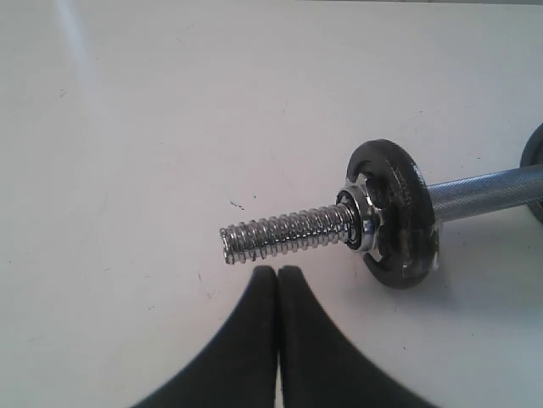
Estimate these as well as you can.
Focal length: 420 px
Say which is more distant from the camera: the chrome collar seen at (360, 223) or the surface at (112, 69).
the surface at (112, 69)
